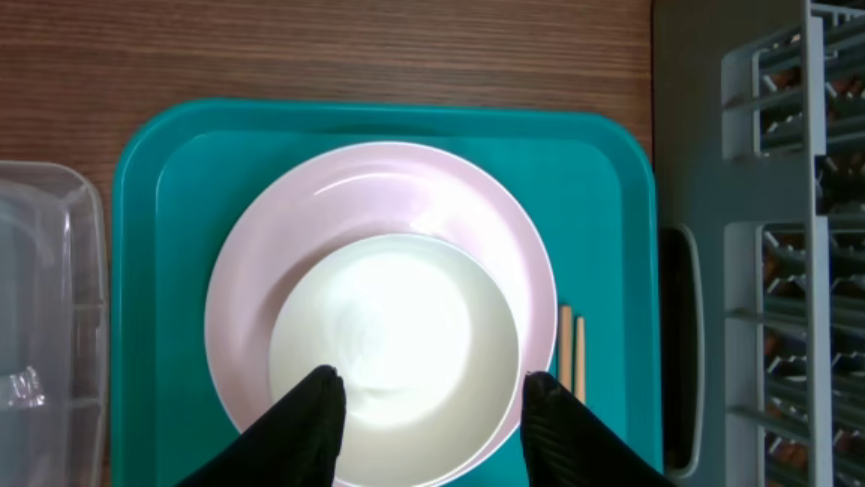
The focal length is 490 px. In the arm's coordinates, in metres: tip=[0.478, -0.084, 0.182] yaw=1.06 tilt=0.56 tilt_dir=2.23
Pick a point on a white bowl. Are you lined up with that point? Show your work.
White bowl: pixel (398, 315)
Where the gripper would land: (353, 296)
Offset right in the picture ≈ 0.025 m
Offset up in the picture ≈ -0.010 m
Picture right, in the arm's axes = (cos(yaw), sin(yaw)) = (cos(1.06), sin(1.06)) = (0.489, 0.872)
Picture up, in the arm's axes = (-sin(yaw), cos(yaw)) = (-0.872, 0.489)
Move = offset right · picture right + offset up · picture up = 0.025 · (0.489, 0.872) + (-0.010) · (-0.872, 0.489) = (0.021, 0.017) m
Target = tip + move = (0.478, -0.084) + (0.021, 0.017) = (0.499, -0.067) m
Length of the move = √(0.021² + 0.017²) = 0.027 m
Lined up (within 0.02 m)? 0.027 ≥ 0.02, so no
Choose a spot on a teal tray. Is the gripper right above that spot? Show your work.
Teal tray: pixel (218, 147)
Where the gripper would land: (353, 296)
Offset right in the picture ≈ -0.073 m
Offset up in the picture ≈ 0.079 m
Picture right, in the arm's axes = (cos(yaw), sin(yaw)) = (cos(1.06), sin(1.06)) = (0.489, 0.872)
Picture up, in the arm's axes = (-sin(yaw), cos(yaw)) = (-0.872, 0.489)
Move = offset right · picture right + offset up · picture up = -0.073 · (0.489, 0.872) + 0.079 · (-0.872, 0.489) = (-0.105, -0.025) m
Target = tip + move = (0.478, -0.084) + (-0.105, -0.025) = (0.373, -0.109) m
Length of the move = √((-0.105)² + (-0.025)²) = 0.108 m
Lined up (within 0.02 m)? 0.108 ≥ 0.02, so no
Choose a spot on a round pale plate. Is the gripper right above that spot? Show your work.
Round pale plate: pixel (378, 188)
Where the gripper would land: (353, 296)
Offset right in the picture ≈ 0.012 m
Offset up in the picture ≈ 0.060 m
Picture right, in the arm's axes = (cos(yaw), sin(yaw)) = (cos(1.06), sin(1.06)) = (0.489, 0.872)
Picture up, in the arm's axes = (-sin(yaw), cos(yaw)) = (-0.872, 0.489)
Move = offset right · picture right + offset up · picture up = 0.012 · (0.489, 0.872) + 0.060 · (-0.872, 0.489) = (-0.046, 0.040) m
Target = tip + move = (0.478, -0.084) + (-0.046, 0.040) = (0.432, -0.044) m
Length of the move = √((-0.046)² + 0.040²) = 0.061 m
Lined up (within 0.02 m)? 0.061 ≥ 0.02, so no
